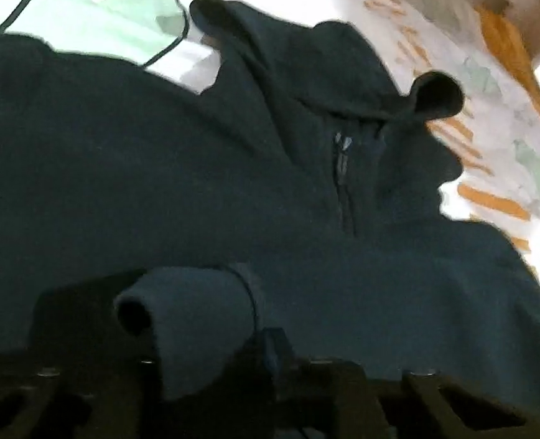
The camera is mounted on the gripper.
Prompt: Which one's nearer, the dark hoodie @ (56, 191) or pixel (282, 33)? Tell me briefly.
Response: The dark hoodie @ (56, 191).

Prompt: What's the distance to pixel (358, 18) from the camera position? Tell me briefly.
Response: Approximately 508 mm.

Prompt: Which is the far one, pixel (288, 137) or pixel (66, 305)? Tell me briefly.
Response: Probably pixel (288, 137).

